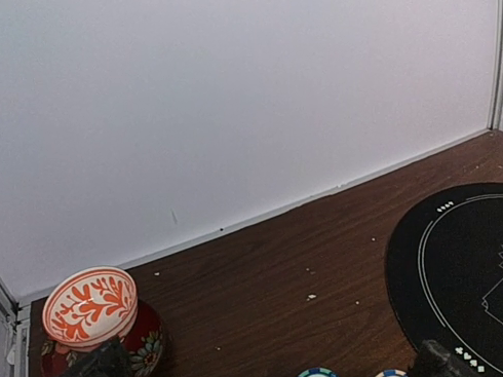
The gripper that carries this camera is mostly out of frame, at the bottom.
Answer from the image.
The left-right offset of the bowl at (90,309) with respect to the end effector is 0.212 m left.
The forward distance from the fingertips along the gripper's pointing direction to the bowl is 0.202 m.
